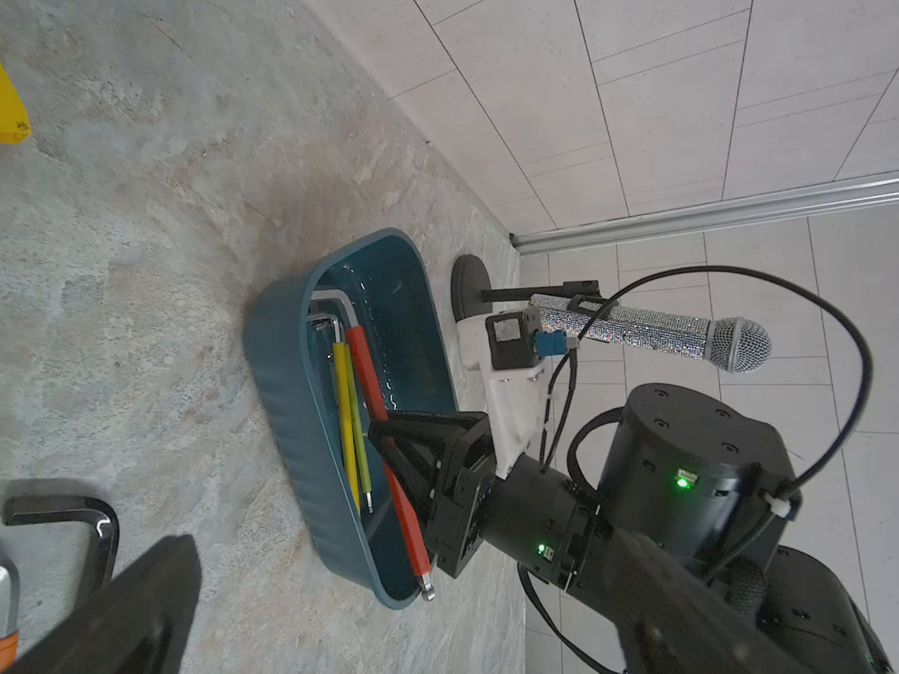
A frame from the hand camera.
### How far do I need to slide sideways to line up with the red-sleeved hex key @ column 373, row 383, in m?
0.027 metres left

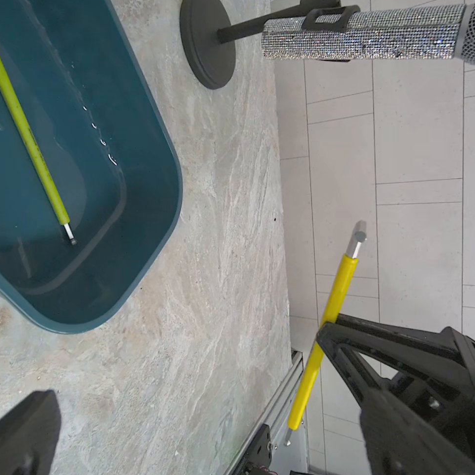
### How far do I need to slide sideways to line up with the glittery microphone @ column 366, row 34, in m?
0.138 metres right

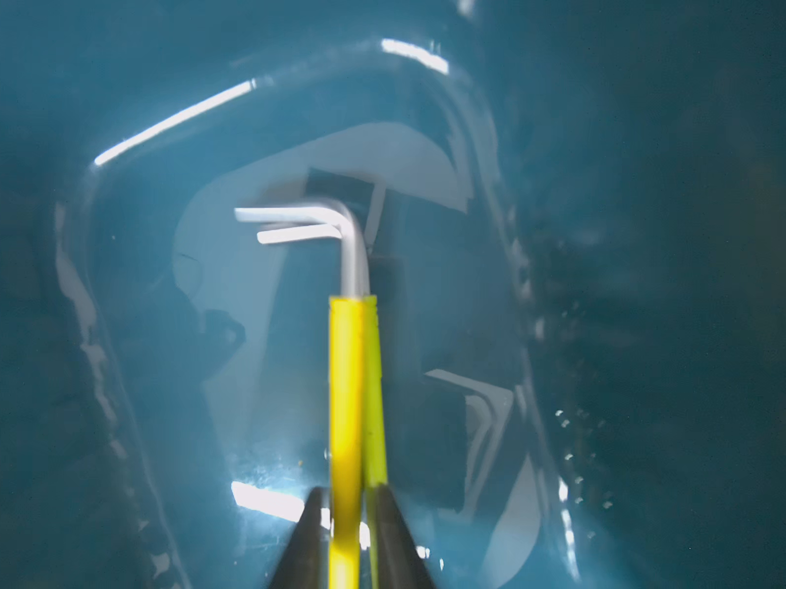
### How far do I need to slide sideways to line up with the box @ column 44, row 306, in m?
0.094 metres left

